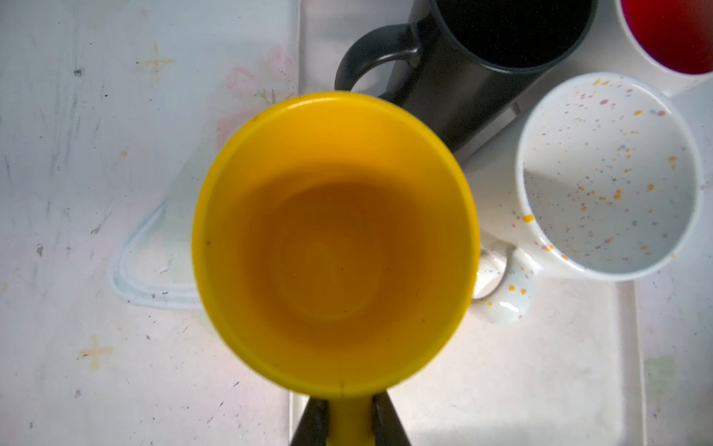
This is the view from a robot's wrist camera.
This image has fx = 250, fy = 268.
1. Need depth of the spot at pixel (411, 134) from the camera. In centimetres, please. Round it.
8 cm
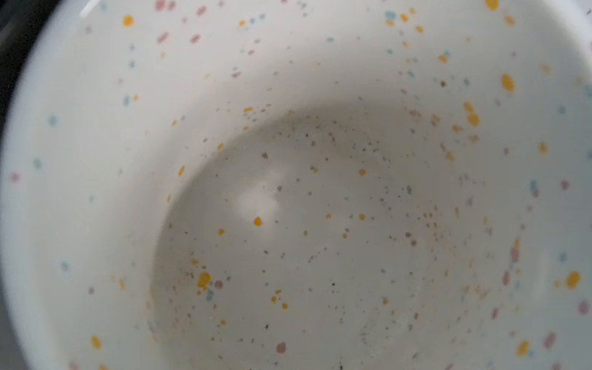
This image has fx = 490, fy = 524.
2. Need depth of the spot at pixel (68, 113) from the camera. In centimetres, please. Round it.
7 cm
